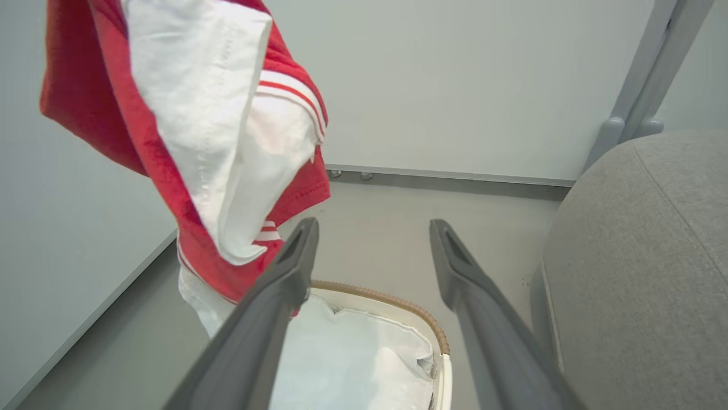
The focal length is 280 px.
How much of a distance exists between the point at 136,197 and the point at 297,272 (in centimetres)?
68.0

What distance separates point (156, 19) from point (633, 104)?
28.49 inches

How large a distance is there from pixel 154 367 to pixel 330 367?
1.195 feet

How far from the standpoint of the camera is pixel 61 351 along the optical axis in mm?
473

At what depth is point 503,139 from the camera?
0.624 m

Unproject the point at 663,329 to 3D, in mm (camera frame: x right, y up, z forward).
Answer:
(228, -94, 199)

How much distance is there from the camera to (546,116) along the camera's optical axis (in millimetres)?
564

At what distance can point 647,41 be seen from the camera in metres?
0.439

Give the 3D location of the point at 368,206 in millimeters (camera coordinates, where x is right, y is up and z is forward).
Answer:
(15, -5, 778)

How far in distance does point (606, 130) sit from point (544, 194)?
21.5cm

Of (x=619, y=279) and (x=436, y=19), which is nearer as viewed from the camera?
(x=619, y=279)

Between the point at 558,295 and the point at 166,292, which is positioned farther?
the point at 166,292

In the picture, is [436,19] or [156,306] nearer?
[436,19]

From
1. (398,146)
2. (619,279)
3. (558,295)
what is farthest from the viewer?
(398,146)

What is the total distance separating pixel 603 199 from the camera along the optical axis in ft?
1.022

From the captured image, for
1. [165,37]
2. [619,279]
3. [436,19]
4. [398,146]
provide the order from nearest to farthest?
[165,37] < [619,279] < [436,19] < [398,146]

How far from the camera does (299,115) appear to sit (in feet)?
0.507

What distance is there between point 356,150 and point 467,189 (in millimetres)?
323

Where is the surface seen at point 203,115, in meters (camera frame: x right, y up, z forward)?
(-0.066, 0.037, 0.115)

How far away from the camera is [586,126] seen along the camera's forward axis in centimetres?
55.3

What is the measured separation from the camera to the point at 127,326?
0.597m

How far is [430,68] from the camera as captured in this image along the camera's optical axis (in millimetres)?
569

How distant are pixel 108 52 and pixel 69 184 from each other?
540mm
